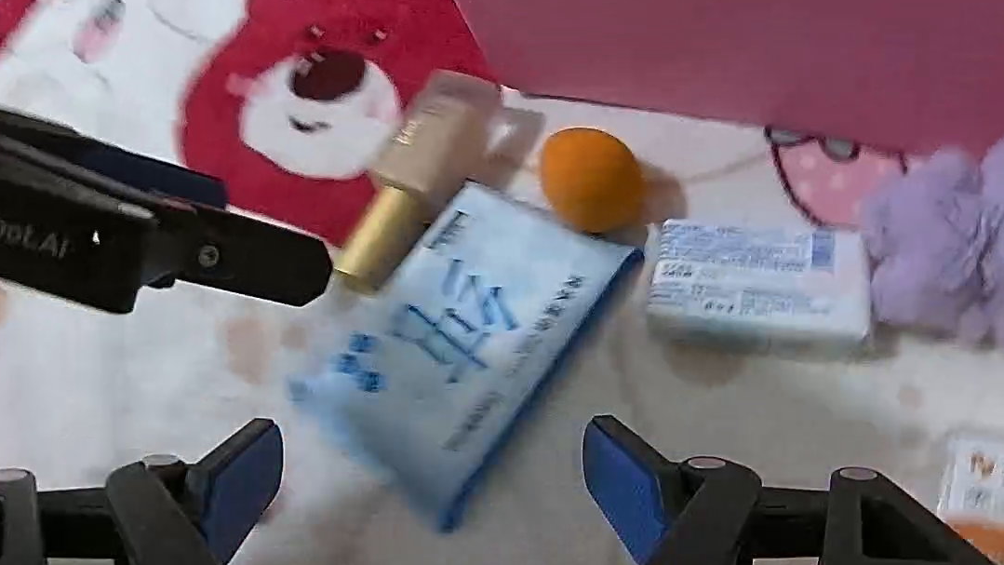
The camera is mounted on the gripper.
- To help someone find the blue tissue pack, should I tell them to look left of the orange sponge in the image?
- yes
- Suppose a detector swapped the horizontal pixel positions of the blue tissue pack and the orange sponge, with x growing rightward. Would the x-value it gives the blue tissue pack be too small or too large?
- too large
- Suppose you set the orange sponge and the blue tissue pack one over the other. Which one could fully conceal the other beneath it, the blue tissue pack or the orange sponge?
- the blue tissue pack
